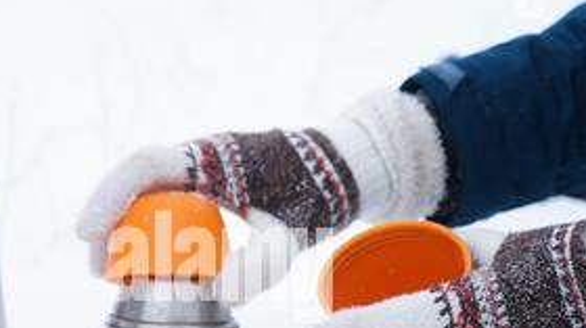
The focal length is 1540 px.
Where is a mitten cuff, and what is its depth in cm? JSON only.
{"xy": [392, 155], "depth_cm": 100.3}
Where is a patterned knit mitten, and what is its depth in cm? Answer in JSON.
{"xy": [291, 178], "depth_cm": 95.7}
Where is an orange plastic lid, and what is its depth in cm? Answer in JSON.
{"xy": [392, 264], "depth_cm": 91.9}
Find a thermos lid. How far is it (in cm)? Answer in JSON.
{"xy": [168, 239], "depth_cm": 87.0}
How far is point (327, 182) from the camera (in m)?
0.971
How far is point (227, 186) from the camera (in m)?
0.939
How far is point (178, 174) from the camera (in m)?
0.931
